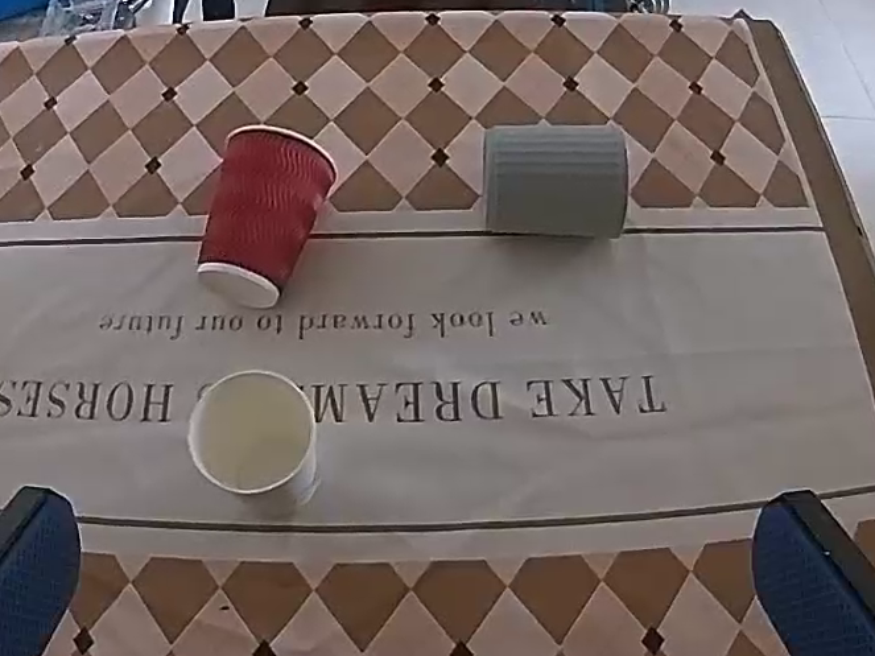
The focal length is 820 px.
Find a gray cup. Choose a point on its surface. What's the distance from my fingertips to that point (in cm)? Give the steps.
Where the fingertips would meet: pixel (421, 487), depth ≈ 12.9 cm
Gray cup: pixel (556, 182), depth ≈ 55.6 cm
Ahead = object depth - fingertip depth = 55.6 - 12.9 = 42.7 cm
Right of the fingertips ≈ 9.6 cm
Down from the fingertips ≈ -9.2 cm
Straight-line distance = sqrt(ahead^2 + right^2 + down^2) = sqrt(42.7^2 + 9.6^2 + (-9.2)^2) = 44.7 cm
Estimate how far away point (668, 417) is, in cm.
53.5
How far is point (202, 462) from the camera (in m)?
0.433
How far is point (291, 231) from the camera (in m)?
0.557
